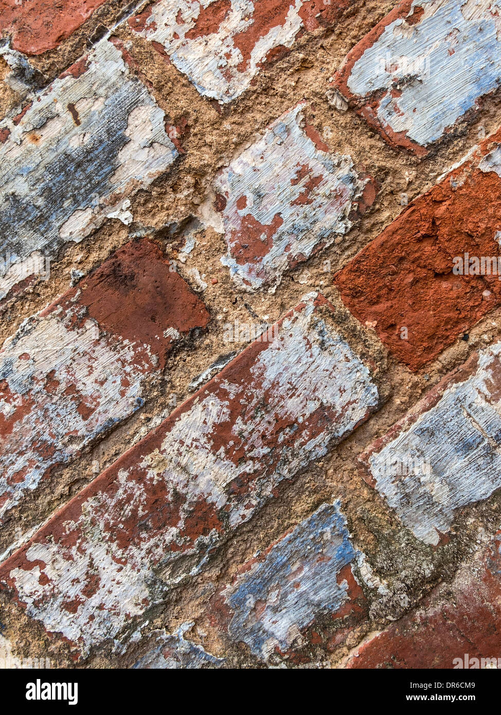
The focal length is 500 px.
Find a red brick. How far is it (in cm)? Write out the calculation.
Position in the image: (286, 201)
Opposite edges: (233, 279), (324, 144)
Apparent size = sqrt((324 - 233)**2 + (279 - 144)**2) = 163 px
Actual size ~ 8.9 cm
Depth = focal length * actual size / apparent size = 500 * 8.9 / 163 = 27.3 cm
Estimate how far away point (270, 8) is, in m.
0.27
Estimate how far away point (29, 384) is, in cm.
28.1
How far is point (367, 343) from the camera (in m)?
0.28
